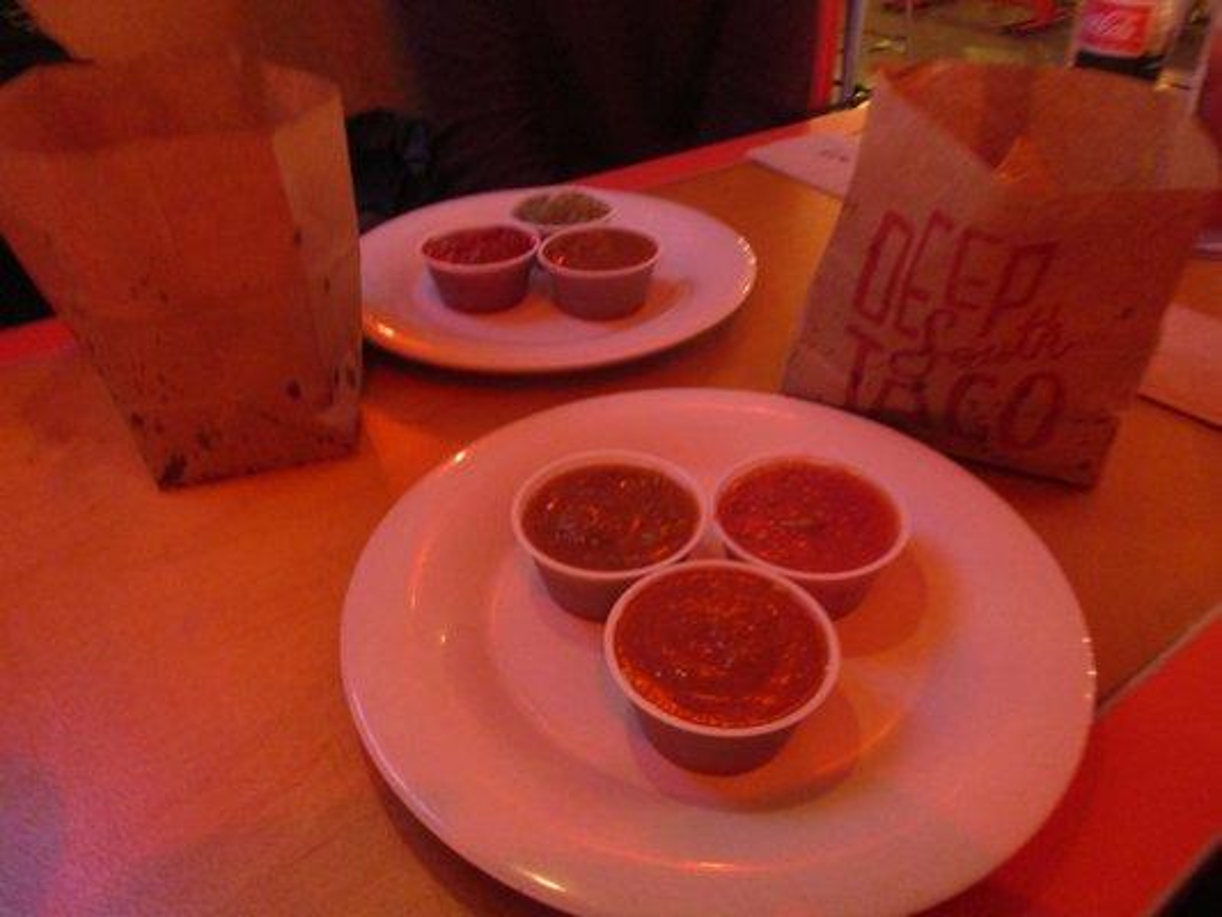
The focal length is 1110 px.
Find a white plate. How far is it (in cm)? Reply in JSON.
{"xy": [535, 322], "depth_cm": 54.9}
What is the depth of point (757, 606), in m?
0.376
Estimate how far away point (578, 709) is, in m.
0.365
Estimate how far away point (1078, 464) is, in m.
0.426
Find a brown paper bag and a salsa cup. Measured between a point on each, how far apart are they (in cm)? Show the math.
Brown paper bag: at (1005, 260), depth ≈ 39.3 cm
Salsa cup: at (730, 691), depth ≈ 35.2 cm
Gap in the image plane ≈ 17.6 cm
Depth gap = 39.3 − 35.2 = 4.1 cm
Straight-line distance = √(gap in the image plane² + depth gap²) = √(17.6² + 4.1²) = 18.1 cm
